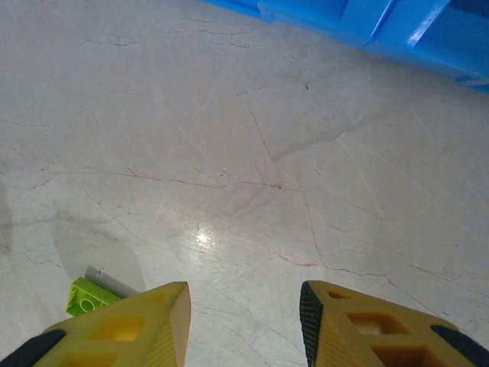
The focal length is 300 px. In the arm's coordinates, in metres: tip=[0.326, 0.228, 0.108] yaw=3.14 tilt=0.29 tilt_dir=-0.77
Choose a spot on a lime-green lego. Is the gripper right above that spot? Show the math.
Lime-green lego: at (87, 297)
Spot straight below the gripper: (277, 202)
Gap right in the image: about -0.144 m
Gap up in the image: about -0.084 m
Image right, in the arm's axes = (cos(yaw), sin(yaw)) = (cos(3.14), sin(3.14)) = (-1.000, 0.002)
Image up, in the arm's axes = (-sin(yaw), cos(yaw)) = (-0.002, -1.000)
Move = gap right * image right + gap up * image up = -0.144 * (-1.000, 0.002) + (-0.084) * (-0.002, -1.000) = (0.144, 0.084) m
Target = tip + move = (0.326, 0.228) + (0.144, 0.084) = (0.470, 0.312) m
Length of the move = sqrt(0.144^2 + 0.084^2) = 0.167 m
Lined up (within 0.02 m)? 0.167 >= 0.02, so no
